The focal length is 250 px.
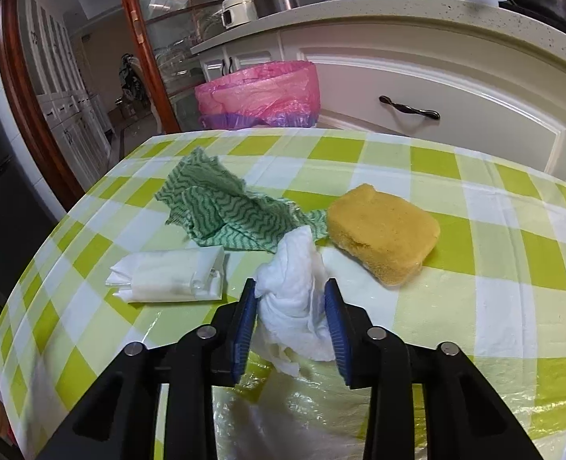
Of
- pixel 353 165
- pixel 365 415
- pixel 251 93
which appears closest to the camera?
pixel 365 415

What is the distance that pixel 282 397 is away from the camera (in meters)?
0.108

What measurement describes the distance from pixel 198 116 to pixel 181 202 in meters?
1.411

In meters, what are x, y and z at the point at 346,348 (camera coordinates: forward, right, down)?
(0.074, 0.021, 0.040)

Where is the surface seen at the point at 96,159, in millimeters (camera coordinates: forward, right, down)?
(1886, -1893, -707)

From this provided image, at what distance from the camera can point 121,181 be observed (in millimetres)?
346

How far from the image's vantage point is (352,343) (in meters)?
0.075

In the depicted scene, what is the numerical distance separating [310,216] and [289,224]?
26mm

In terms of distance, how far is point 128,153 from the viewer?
7.913ft

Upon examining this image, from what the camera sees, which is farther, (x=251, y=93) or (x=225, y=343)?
(x=251, y=93)

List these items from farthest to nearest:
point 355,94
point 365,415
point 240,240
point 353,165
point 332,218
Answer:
1. point 355,94
2. point 353,165
3. point 240,240
4. point 332,218
5. point 365,415

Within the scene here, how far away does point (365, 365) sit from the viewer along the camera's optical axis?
6.6 cm

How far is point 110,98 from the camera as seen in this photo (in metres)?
3.625

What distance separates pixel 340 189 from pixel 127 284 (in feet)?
0.638

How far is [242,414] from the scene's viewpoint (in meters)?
0.104

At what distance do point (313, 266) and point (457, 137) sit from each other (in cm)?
37.6

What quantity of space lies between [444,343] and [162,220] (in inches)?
10.08

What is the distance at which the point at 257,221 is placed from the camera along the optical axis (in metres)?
0.180

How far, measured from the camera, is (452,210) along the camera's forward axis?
0.561 ft

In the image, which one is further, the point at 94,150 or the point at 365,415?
the point at 94,150

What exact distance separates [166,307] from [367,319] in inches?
5.56

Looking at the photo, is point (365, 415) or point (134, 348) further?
point (365, 415)

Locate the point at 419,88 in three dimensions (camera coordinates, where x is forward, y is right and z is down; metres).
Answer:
(0.315, 0.228, -0.238)
